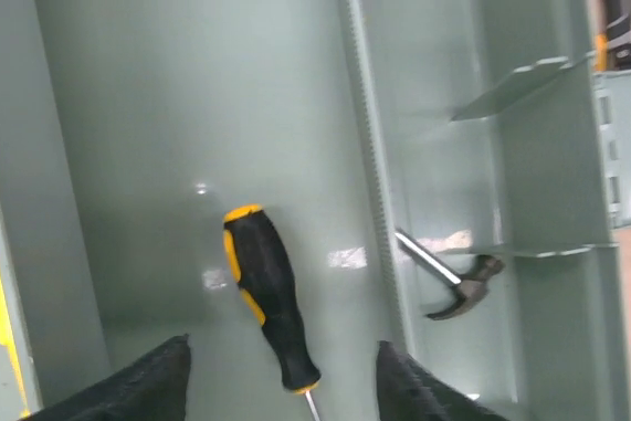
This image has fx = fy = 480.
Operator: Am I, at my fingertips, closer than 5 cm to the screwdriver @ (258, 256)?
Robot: no
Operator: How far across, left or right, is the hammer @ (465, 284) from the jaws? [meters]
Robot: right 0.122
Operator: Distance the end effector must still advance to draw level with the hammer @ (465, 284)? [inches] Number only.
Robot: 5.5
